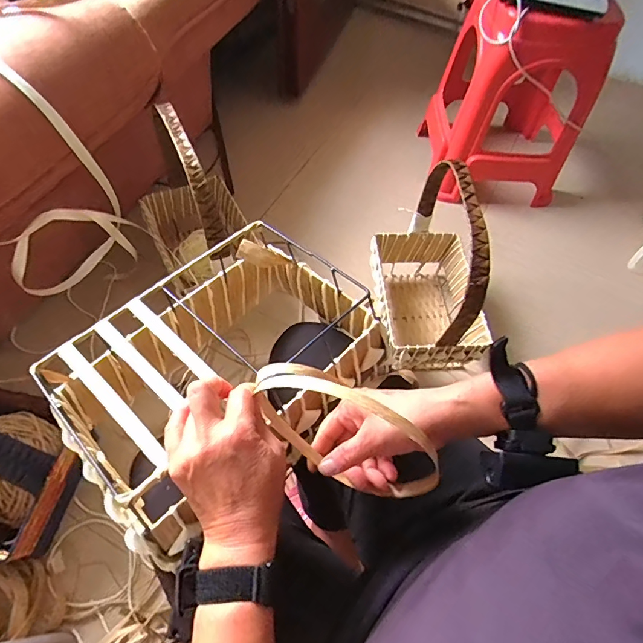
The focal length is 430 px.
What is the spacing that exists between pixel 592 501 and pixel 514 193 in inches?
55.44

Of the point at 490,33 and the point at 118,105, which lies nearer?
the point at 118,105

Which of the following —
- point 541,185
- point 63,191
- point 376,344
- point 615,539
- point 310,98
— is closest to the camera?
point 615,539

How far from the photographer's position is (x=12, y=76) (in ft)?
2.423

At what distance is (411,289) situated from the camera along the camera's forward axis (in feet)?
4.019

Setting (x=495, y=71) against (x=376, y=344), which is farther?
(x=495, y=71)

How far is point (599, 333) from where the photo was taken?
1.293 m

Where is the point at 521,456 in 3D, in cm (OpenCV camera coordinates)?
(16.3, 11.0, 34.9)

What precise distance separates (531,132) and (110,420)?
176.2cm

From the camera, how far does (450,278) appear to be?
1.190m

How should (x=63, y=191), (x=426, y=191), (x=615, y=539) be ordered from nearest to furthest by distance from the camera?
(x=615, y=539), (x=63, y=191), (x=426, y=191)

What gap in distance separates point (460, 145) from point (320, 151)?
647 millimetres

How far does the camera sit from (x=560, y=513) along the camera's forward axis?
0.276 metres

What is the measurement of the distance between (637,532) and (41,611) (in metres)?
0.966

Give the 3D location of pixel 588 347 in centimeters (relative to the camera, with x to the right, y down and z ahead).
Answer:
(22.4, 2.2, 36.1)

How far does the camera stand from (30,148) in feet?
2.494

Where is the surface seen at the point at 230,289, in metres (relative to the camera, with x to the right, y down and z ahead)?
(-0.122, -0.042, 0.575)

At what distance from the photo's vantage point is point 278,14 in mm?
1454

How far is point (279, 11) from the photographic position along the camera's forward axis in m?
1.447

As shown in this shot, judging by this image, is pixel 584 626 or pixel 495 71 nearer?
pixel 584 626

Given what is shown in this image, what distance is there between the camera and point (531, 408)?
351 millimetres

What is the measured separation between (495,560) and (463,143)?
4.391 feet

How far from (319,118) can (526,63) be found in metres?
0.774
